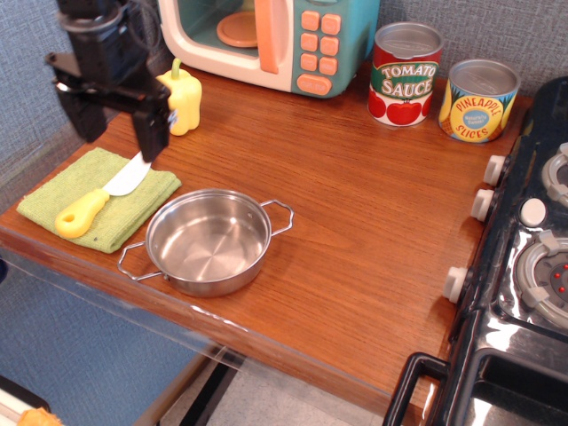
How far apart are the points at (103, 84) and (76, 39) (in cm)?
3.3
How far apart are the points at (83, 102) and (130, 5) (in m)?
0.09
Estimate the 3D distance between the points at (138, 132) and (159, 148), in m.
0.03
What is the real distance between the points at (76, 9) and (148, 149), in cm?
10.6
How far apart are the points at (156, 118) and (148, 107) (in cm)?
1.0
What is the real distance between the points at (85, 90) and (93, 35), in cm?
6.8
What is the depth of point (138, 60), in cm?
38.5
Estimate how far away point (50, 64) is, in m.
0.39
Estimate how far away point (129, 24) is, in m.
0.36
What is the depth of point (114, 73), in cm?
36.4
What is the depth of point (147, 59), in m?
0.39
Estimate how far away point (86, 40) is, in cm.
34.6
